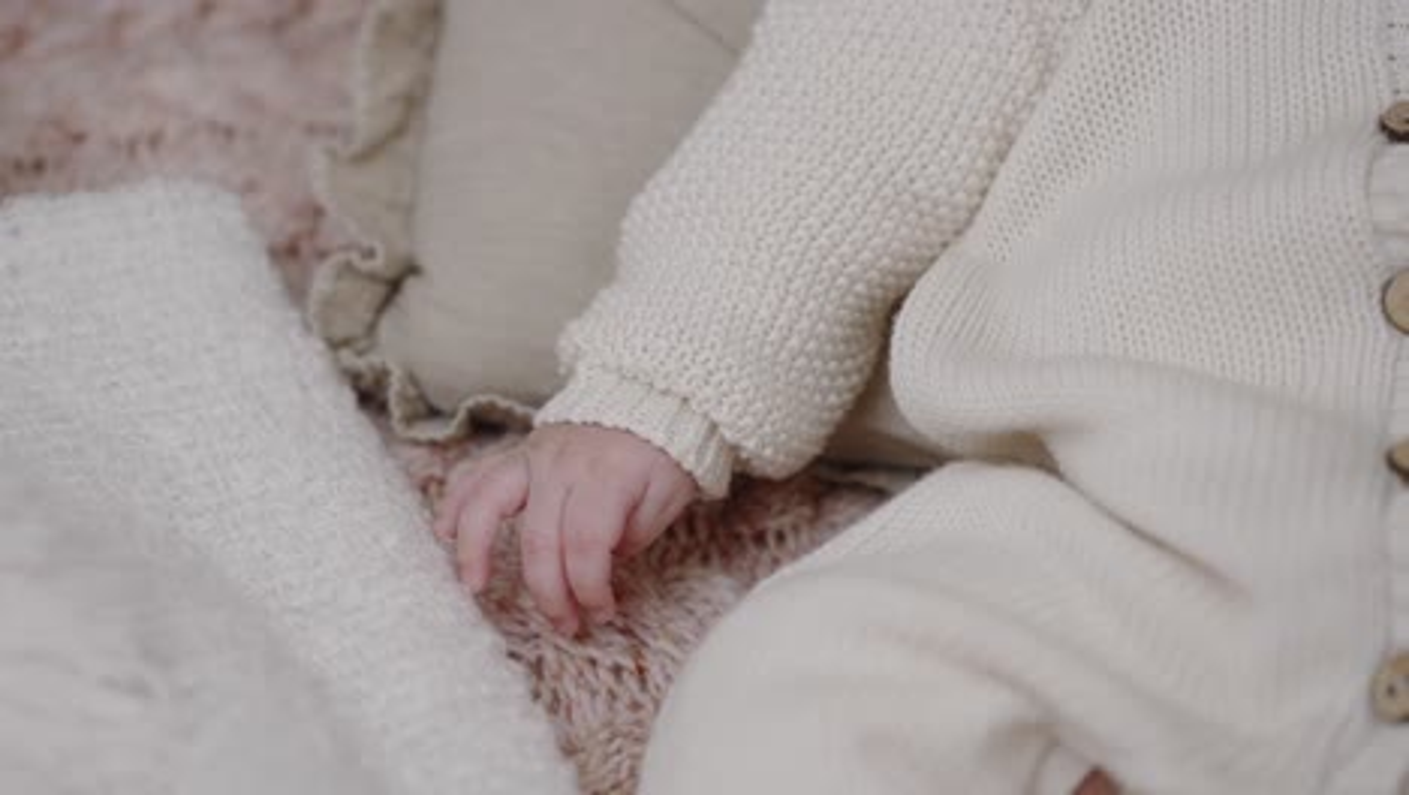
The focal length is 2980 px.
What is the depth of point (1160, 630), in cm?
80.1
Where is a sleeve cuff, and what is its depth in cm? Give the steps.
Location: (645, 423)
Opposite edges: (567, 386), (733, 465)
Span in the image = √((733 − 567)² + (465 − 386)²) = 184 px
Actual span ≈ 5.5 cm
Distance = focal length × actual span ÷ span in the image = 2980 × 5.5 ÷ 184 = 89.1 cm
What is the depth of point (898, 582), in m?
0.807
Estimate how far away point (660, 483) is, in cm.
89.3
